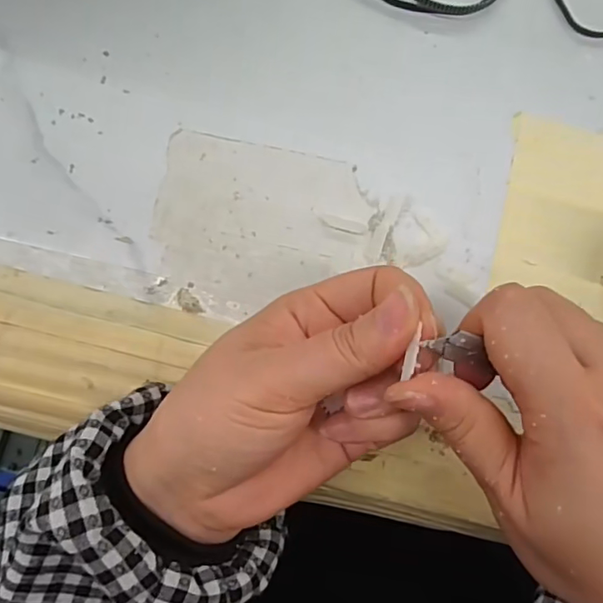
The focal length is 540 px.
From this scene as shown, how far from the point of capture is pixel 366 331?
0.569 ft

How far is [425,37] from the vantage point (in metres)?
0.262

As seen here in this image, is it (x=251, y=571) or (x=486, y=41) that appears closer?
(x=251, y=571)

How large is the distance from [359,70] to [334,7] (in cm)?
3.2

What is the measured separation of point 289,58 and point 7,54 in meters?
0.136

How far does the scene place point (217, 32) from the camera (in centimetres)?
27.1

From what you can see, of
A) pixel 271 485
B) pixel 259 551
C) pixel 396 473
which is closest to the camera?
pixel 271 485

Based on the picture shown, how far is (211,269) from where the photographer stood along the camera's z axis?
263 mm

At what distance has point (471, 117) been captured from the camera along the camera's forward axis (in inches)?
10.20

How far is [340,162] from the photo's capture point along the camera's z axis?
0.263 metres

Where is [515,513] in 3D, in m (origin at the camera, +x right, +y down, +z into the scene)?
(0.068, 0.067, 0.163)

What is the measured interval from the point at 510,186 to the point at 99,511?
0.222m

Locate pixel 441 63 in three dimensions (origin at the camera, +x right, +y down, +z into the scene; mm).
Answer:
(69, -115, 261)

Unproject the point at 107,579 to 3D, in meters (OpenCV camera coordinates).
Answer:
(-0.063, 0.093, 0.185)

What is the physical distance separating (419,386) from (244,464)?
0.065 meters

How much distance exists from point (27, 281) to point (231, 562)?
0.161 meters

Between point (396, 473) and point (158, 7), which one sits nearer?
point (396, 473)

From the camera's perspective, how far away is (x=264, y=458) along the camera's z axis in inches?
7.18

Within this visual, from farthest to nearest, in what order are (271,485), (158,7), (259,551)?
1. (158,7)
2. (259,551)
3. (271,485)

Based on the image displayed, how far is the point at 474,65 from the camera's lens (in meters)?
0.260

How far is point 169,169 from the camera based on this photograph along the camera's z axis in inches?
10.55

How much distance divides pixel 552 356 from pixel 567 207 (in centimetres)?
13.3
